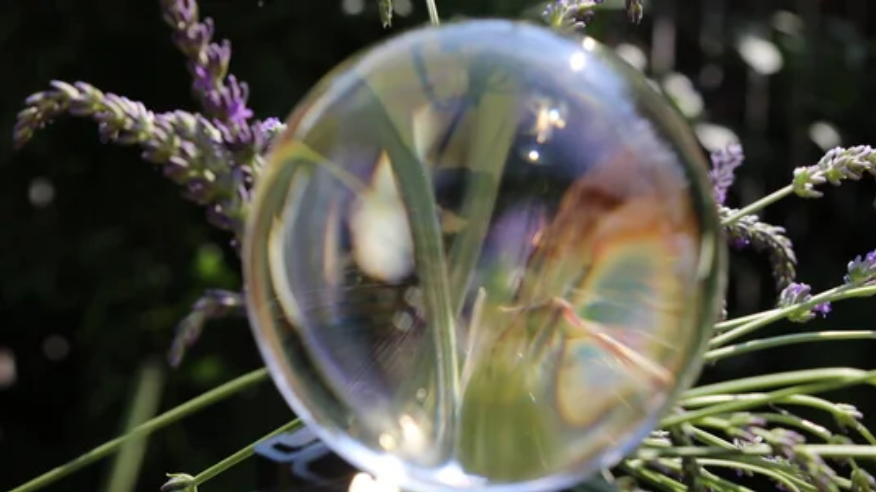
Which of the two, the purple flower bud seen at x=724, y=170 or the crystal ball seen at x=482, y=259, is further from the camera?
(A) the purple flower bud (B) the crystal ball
(A)
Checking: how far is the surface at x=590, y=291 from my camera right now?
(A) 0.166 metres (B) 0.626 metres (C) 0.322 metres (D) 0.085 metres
(C)
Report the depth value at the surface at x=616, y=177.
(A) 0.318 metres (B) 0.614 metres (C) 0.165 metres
(A)
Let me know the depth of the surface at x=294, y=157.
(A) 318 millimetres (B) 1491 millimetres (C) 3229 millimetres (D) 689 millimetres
(A)
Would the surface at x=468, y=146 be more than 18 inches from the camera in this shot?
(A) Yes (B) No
(B)
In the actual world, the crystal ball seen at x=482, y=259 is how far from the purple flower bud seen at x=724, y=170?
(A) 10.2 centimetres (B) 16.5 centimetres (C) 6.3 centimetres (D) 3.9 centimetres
(A)
